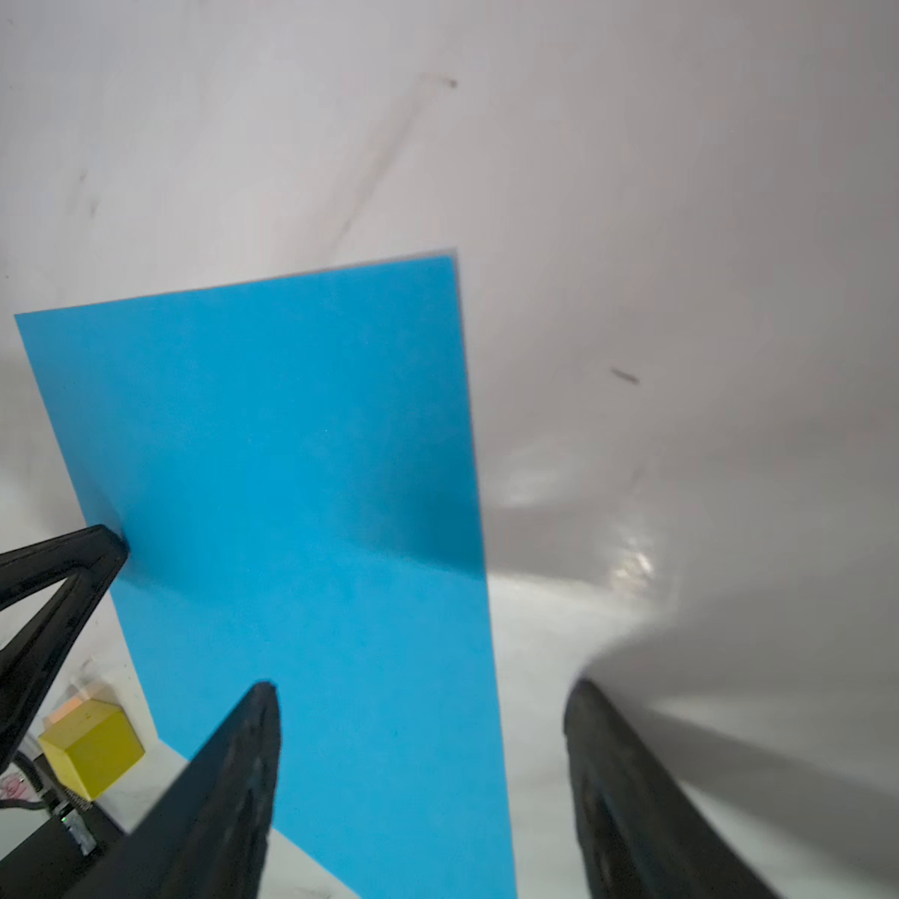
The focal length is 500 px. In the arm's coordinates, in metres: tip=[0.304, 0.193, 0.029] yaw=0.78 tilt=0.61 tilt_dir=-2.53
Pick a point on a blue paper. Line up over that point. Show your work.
Blue paper: at (261, 413)
Where the gripper would land: (464, 646)
Offset right in the image ≈ -0.057 m
Offset up in the image ≈ 0.039 m
Image right, in the arm's axes = (cos(yaw), sin(yaw)) = (cos(0.78), sin(0.78)) = (0.711, 0.703)
Image up, in the arm's axes = (-sin(yaw), cos(yaw)) = (-0.703, 0.711)
Move = offset right × image right + offset up × image up = -0.057 × (0.711, 0.703) + 0.039 × (-0.703, 0.711) = (-0.068, -0.012) m
Goal = tip + move = (0.304, 0.193) + (-0.068, -0.012) = (0.236, 0.181) m
Distance to move = √((-0.068)² + (-0.012)²) = 0.069 m
Lined up before moving (within 0.02 m)? 0.069 ≥ 0.02, so no
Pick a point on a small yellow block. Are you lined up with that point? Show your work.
Small yellow block: at (91, 741)
Where the gripper would land: (464, 646)
Offset right in the image ≈ -0.211 m
Offset up in the image ≈ -0.160 m
Image right, in the arm's axes = (cos(yaw), sin(yaw)) = (cos(0.78), sin(0.78)) = (0.711, 0.703)
Image up, in the arm's axes = (-sin(yaw), cos(yaw)) = (-0.703, 0.711)
Move = offset right × image right + offset up × image up = -0.211 × (0.711, 0.703) + (-0.160) × (-0.703, 0.711) = (-0.038, -0.262) m
Goal = tip + move = (0.304, 0.193) + (-0.038, -0.262) = (0.266, -0.069) m
Distance to move = √((-0.038)² + (-0.262)²) = 0.265 m
Lined up (within 0.02 m)? 0.265 ≥ 0.02, so no
